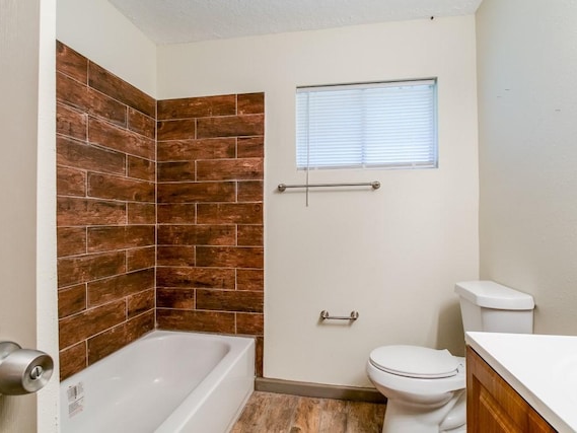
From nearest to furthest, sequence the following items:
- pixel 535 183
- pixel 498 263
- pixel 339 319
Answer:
pixel 535 183 → pixel 498 263 → pixel 339 319

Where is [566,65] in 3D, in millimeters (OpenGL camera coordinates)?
(1026, 557, -1013)

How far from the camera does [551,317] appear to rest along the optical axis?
1.10 metres

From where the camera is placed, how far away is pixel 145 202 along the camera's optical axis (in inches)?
79.6

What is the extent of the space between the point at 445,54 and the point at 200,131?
167 cm

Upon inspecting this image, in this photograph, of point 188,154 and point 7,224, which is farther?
point 188,154

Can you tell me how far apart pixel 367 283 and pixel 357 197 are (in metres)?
0.56

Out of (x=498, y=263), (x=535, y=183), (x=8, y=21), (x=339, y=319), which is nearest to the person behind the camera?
(x=8, y=21)

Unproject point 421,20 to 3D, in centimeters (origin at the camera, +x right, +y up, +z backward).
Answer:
(83, 122, -176)

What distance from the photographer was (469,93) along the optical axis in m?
1.72

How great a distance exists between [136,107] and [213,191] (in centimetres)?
72

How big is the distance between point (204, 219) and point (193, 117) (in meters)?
0.72

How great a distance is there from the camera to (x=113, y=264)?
1.76 m

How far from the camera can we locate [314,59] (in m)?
1.91

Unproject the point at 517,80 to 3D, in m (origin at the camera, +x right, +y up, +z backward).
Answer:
(1.09, 0.64, -1.31)

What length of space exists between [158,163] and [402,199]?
1706 millimetres

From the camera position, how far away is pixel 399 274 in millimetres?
1797

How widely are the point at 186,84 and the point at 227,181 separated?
77cm

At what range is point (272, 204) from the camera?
197 cm

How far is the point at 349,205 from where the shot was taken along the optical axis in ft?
6.10

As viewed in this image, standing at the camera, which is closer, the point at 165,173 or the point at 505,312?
the point at 505,312

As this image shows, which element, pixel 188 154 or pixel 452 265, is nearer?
pixel 452 265

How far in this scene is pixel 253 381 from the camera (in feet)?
6.34
